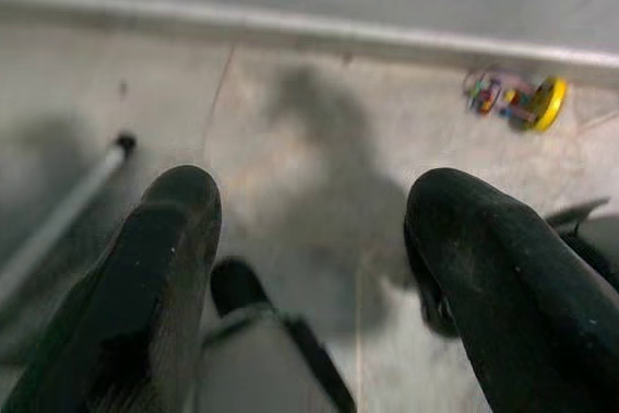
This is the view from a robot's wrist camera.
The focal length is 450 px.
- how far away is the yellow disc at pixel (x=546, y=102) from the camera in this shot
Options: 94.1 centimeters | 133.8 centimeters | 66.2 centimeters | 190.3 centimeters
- 66.2 centimeters
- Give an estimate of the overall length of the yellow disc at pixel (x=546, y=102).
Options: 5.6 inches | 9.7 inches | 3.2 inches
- 3.2 inches
